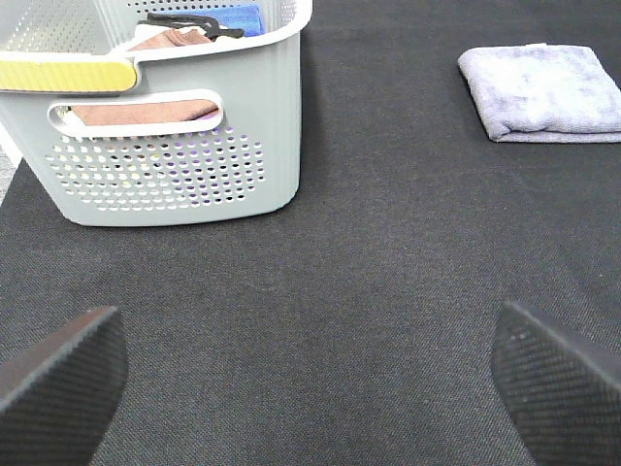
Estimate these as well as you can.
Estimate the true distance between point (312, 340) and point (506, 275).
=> roughly 7 inches
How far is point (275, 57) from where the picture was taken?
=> roughly 12 inches
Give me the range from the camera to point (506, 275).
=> roughly 16 inches
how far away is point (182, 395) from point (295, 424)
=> roughly 3 inches
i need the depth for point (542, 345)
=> roughly 4 inches
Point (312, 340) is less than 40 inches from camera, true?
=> yes
